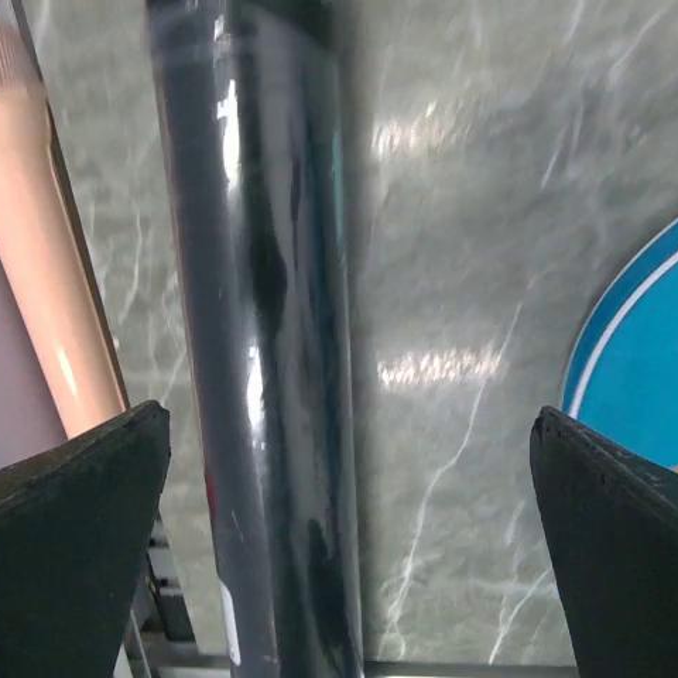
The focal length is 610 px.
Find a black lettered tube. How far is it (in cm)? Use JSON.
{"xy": [242, 50], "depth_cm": 19.5}
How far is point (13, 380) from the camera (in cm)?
30.2
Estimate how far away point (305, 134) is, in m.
0.21
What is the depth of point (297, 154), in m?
0.21
